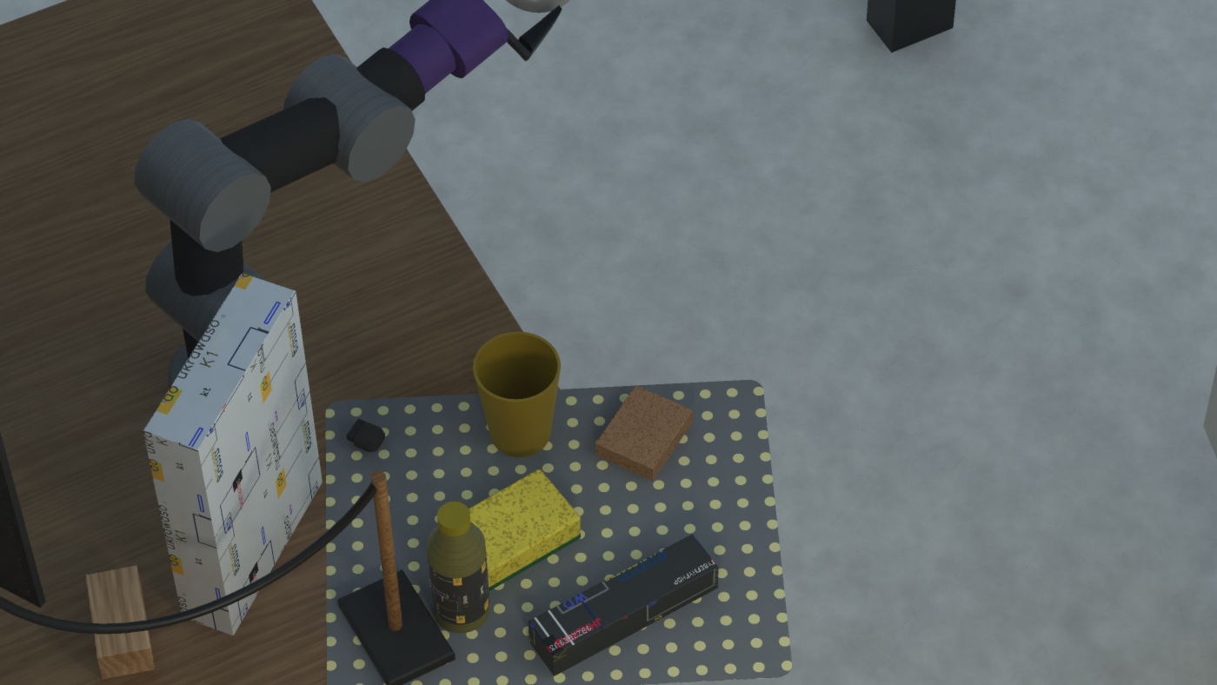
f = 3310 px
Q: Give me the range from the camera to the sponge @ [524, 526]. Report lengths in centimeters.
A: 316 centimeters
Q: Work out how far the sponge @ [524, 526] is from the block @ [119, 606]. Report lengths in centimeters.
A: 39 centimeters
Q: What's the range from the camera to the block @ [119, 606] in centimeters?
A: 311 centimeters
Q: Is the separation between the plug @ [366, 435] and the camera under 720 centimeters?
A: yes
Q: Distance from camera: which is greater, the cup @ [518, 390] or the spot at [688, 378]?
A: the spot at [688, 378]
Q: Quick one: depth of the spot at [557, 653] in centimeters?
A: 307 centimeters
Q: Is the spot at [666, 442] nearer than 200 centimeters to the camera or not?
A: no
